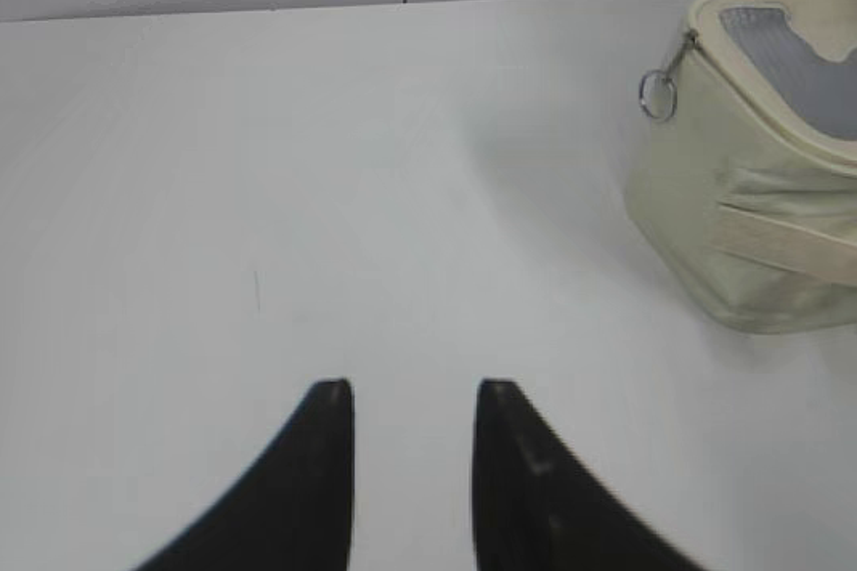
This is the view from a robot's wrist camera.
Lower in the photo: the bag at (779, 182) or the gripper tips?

the gripper tips

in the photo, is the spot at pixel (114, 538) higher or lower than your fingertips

lower

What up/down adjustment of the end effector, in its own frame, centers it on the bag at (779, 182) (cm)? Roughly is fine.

4 cm down

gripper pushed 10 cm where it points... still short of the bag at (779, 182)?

yes

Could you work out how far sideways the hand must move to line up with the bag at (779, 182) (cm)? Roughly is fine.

17 cm to the right

